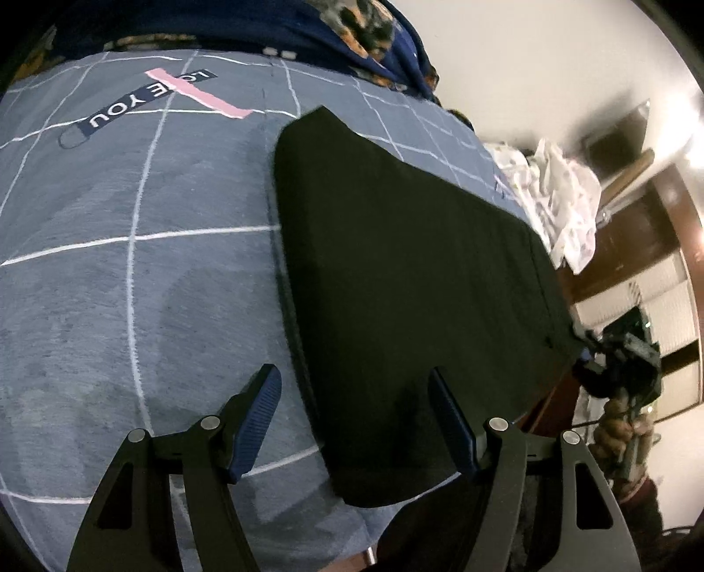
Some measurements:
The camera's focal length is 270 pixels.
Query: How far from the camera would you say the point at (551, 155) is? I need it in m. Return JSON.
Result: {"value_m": 0.798}
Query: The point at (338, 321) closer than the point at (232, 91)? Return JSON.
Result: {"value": true}
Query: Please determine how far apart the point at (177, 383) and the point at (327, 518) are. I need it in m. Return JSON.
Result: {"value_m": 0.103}
